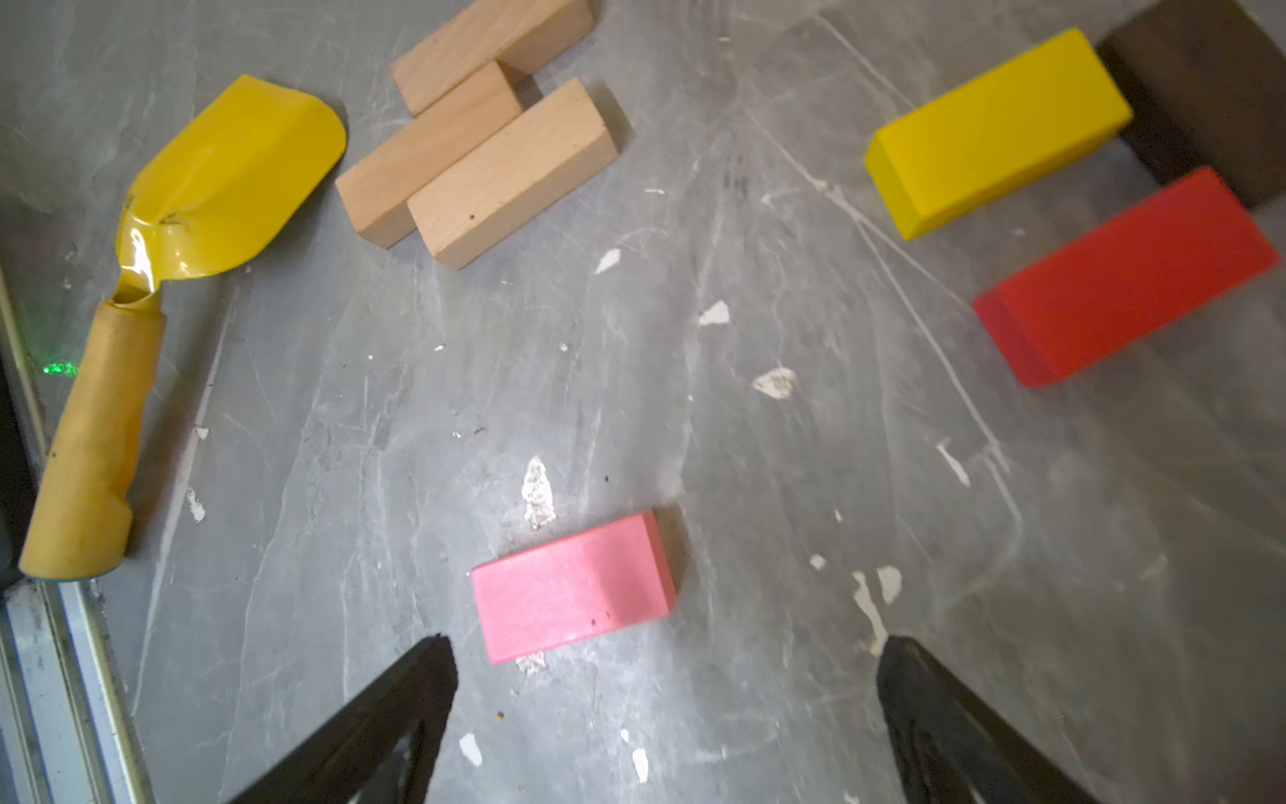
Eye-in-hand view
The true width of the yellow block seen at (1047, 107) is 3.2 centimeters.
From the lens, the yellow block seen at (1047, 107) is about 12.8 centimeters away.
